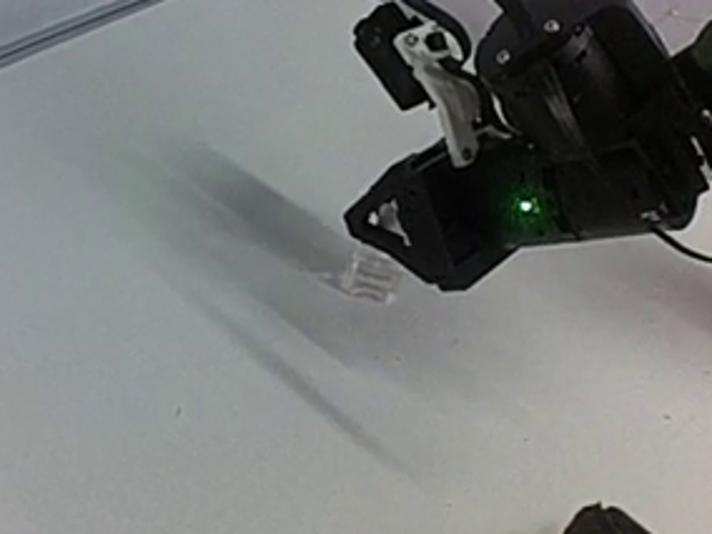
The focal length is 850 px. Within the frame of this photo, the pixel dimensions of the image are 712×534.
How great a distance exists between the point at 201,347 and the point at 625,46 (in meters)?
0.285

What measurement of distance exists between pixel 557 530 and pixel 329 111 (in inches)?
14.77

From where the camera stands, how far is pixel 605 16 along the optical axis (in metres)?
0.315

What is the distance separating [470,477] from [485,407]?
5.1cm

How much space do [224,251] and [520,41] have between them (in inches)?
10.66

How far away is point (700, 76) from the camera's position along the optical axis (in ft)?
1.166

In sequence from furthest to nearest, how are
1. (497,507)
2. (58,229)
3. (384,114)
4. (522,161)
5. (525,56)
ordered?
(384,114) > (58,229) > (497,507) > (522,161) > (525,56)

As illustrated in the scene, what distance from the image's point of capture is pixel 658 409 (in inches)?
20.47

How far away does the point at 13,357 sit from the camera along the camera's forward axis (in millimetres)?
445

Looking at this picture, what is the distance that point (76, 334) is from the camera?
0.466 metres

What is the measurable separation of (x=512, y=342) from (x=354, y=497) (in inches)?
6.17

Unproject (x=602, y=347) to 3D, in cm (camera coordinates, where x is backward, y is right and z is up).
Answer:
(-54.9, 16.2, -5.5)

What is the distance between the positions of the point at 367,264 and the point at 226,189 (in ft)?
0.368

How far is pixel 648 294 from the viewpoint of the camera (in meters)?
0.593

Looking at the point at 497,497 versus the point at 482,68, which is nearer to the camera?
the point at 482,68

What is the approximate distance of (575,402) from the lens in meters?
0.511

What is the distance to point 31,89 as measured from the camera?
2.027ft

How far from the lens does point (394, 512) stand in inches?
17.09

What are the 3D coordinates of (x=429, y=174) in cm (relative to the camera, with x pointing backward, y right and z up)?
(-41.2, 3.6, 4.4)

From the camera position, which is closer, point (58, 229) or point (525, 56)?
point (525, 56)

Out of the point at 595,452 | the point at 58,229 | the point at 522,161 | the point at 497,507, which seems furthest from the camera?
the point at 58,229

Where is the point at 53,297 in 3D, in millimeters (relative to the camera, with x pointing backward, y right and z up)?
(-482, -176, -21)
